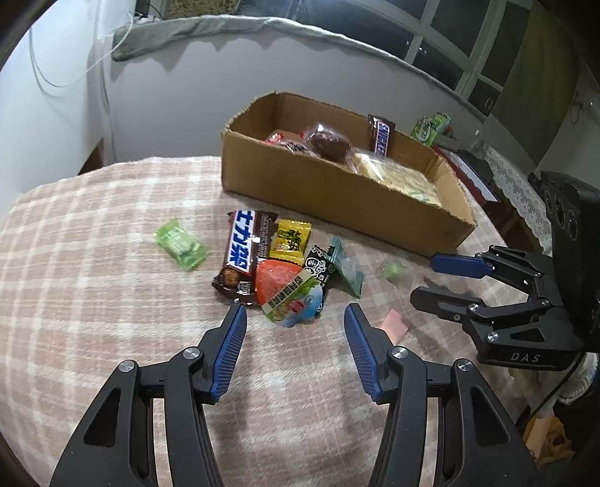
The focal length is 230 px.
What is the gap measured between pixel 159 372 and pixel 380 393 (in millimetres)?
80

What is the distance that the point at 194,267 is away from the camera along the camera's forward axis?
0.159 m

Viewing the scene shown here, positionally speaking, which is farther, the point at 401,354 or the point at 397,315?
the point at 397,315

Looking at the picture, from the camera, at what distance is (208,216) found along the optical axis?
190mm

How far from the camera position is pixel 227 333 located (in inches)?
3.66

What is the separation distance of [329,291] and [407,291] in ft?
0.254

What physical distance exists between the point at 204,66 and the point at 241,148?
1.643ft

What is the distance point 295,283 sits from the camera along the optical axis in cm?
14.2

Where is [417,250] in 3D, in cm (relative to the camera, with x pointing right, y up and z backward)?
(12.5, -0.1, -21.5)

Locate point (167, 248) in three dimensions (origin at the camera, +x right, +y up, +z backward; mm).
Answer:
(-98, 1, -159)

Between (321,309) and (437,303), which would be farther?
(321,309)

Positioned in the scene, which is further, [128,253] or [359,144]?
[359,144]

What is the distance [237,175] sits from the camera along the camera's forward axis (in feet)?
0.635

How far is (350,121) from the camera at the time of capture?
0.915 ft

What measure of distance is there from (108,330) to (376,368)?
16.2 cm

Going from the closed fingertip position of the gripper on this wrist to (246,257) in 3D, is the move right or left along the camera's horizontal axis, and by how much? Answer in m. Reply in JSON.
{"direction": "left", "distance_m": 0.033}

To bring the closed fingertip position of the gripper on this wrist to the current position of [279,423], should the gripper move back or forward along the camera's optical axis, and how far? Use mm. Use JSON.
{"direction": "back", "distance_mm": 23}

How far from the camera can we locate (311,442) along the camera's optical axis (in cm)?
10.3

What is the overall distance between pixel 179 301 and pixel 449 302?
183 mm

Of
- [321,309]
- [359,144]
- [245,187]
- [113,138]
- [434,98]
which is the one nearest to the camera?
[321,309]

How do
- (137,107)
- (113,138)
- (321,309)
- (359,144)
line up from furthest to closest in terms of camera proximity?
(113,138) > (137,107) > (359,144) > (321,309)

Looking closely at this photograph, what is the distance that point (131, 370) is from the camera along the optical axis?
0.060m

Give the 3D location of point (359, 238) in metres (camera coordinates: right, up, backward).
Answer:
(0.060, 0.011, -0.215)

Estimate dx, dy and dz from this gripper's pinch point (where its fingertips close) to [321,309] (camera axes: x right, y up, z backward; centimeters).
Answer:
(1.9, -0.9, -3.3)

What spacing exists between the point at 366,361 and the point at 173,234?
0.530 ft

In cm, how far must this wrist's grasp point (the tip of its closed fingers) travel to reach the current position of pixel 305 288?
1.7

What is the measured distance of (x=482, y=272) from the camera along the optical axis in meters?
0.150
